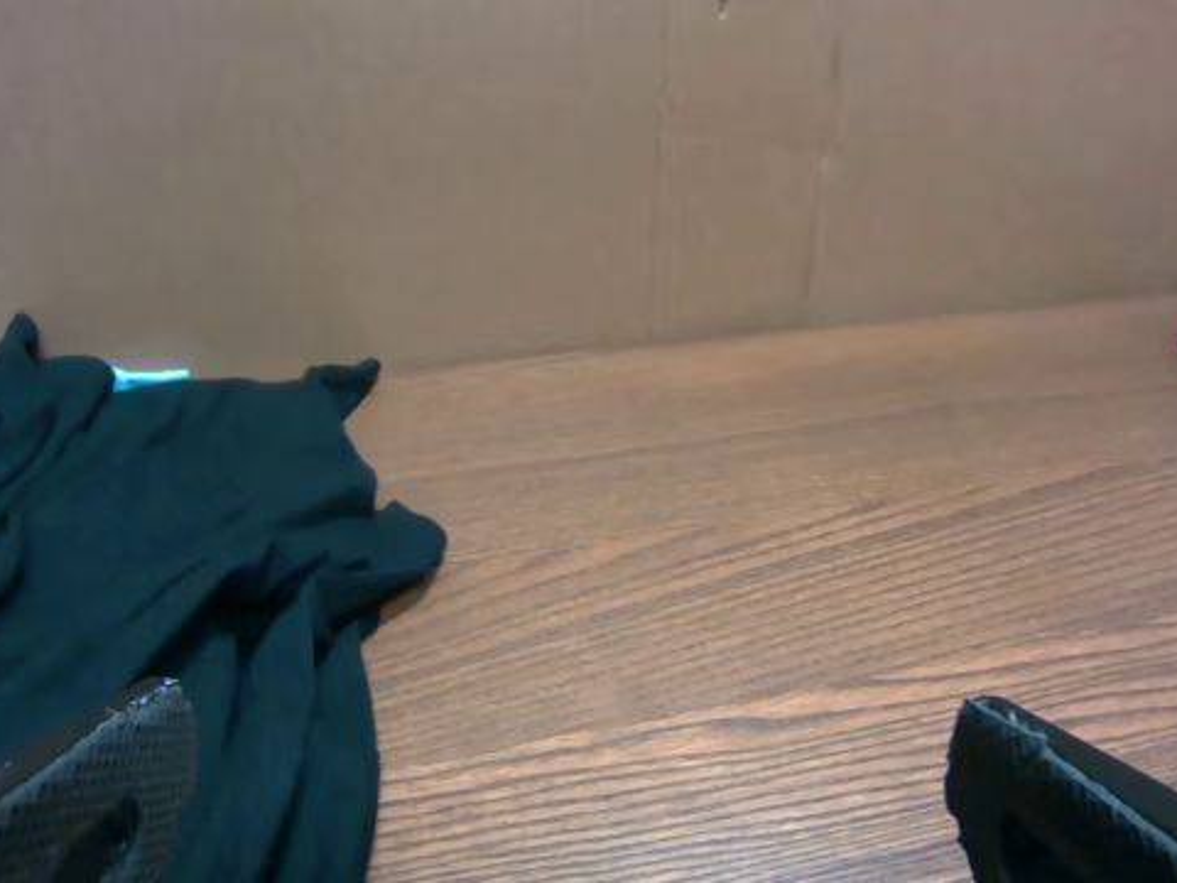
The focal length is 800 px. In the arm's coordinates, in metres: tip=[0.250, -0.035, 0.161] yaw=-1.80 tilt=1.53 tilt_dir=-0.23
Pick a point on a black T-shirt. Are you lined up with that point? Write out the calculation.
Black T-shirt: pixel (82, 565)
Going straight down, the gripper lands: below the picture
Error right in the picture ≈ -0.237 m
Error up in the picture ≈ 0.238 m
Picture right, in the arm's axes = (cos(yaw), sin(yaw)) = (cos(-1.80), sin(-1.80)) = (-0.227, -0.974)
Picture up, in the arm's axes = (-sin(yaw), cos(yaw)) = (0.974, -0.227)
Move = error right * picture right + error up * picture up = -0.237 * (-0.227, -0.974) + 0.238 * (0.974, -0.227) = (0.286, 0.177) m
New position = tip + move = (0.250, -0.035) + (0.286, 0.177) = (0.536, 0.142) m
Distance to move = sqrt(0.286^2 + 0.177^2) = 0.336 m
Lined up (within 0.02 m)? 0.336 >= 0.02, so no
